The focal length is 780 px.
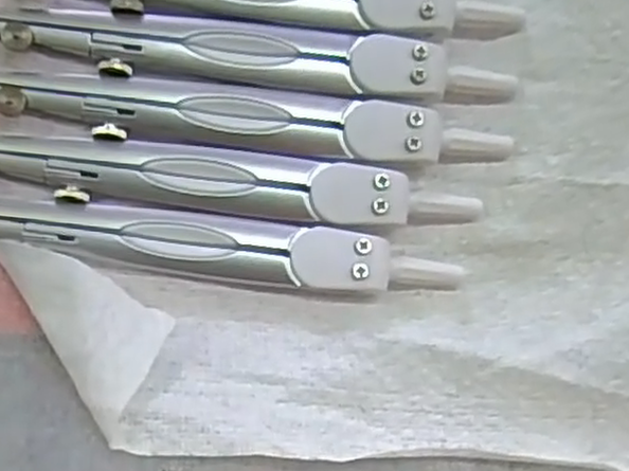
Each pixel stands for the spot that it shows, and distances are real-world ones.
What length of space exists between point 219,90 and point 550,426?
0.114m

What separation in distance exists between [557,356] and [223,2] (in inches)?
4.63

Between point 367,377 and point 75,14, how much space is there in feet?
0.357

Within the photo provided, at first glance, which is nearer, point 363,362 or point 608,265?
point 363,362

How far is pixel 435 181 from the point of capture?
199 millimetres

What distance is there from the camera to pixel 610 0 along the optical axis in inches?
7.95

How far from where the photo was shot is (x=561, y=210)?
200mm

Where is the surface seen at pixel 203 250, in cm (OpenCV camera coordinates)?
(-2.6, 0.3, 18.2)

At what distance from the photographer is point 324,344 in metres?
0.183

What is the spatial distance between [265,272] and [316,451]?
0.141 feet

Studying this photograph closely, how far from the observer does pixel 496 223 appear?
197mm

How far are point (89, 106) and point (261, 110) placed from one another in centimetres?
4.0

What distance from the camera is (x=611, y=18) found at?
202mm

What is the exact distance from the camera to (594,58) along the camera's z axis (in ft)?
0.660

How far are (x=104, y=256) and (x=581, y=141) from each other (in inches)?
4.75

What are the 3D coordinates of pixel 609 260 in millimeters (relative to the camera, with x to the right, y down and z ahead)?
(76, 7, 205)

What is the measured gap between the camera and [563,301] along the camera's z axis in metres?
0.200

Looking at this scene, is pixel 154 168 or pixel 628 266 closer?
pixel 154 168

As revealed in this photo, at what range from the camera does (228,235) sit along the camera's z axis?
183 mm

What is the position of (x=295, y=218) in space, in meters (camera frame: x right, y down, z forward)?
(-0.004, -0.004, 0.186)

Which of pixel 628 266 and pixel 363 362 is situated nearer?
pixel 363 362
